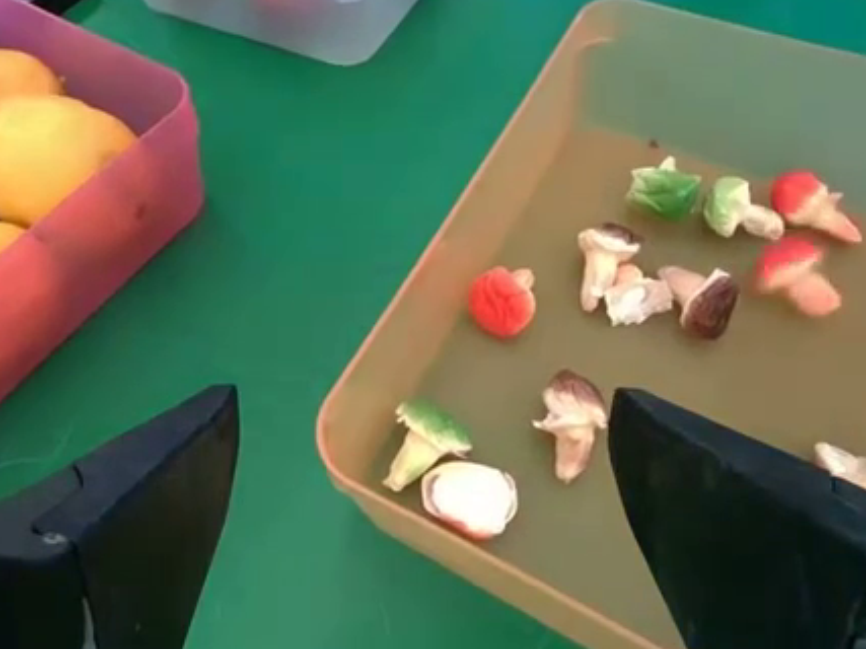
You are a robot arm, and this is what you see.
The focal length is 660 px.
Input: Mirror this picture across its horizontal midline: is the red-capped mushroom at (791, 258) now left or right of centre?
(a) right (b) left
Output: (a)
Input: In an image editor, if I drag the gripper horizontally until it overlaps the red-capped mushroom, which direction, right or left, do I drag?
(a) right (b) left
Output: (a)
